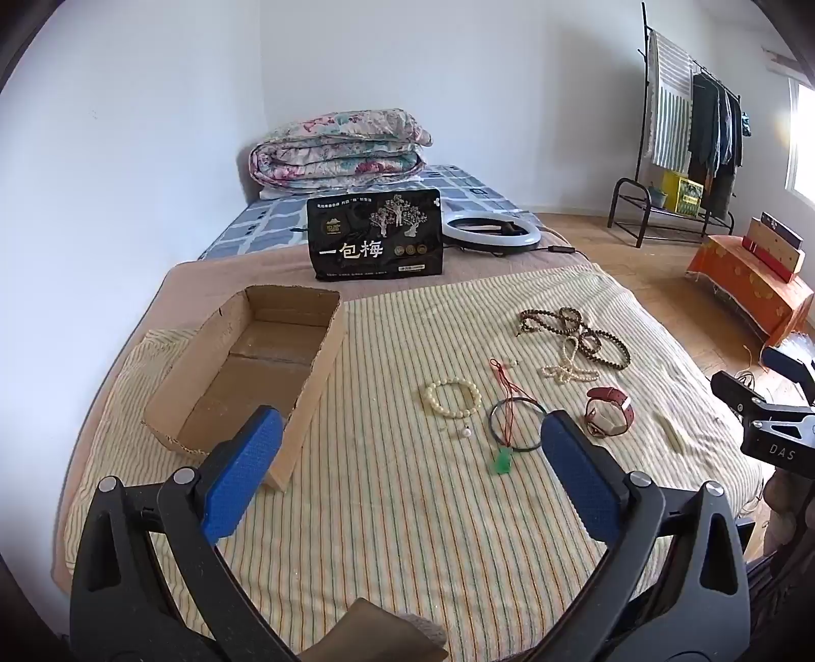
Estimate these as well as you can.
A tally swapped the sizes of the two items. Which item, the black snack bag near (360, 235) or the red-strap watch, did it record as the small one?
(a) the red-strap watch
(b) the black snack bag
b
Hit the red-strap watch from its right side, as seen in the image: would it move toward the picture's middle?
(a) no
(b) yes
b
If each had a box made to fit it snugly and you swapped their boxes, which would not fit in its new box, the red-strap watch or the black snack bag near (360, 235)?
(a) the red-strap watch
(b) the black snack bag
b
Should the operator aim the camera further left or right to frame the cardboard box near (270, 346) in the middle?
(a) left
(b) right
a
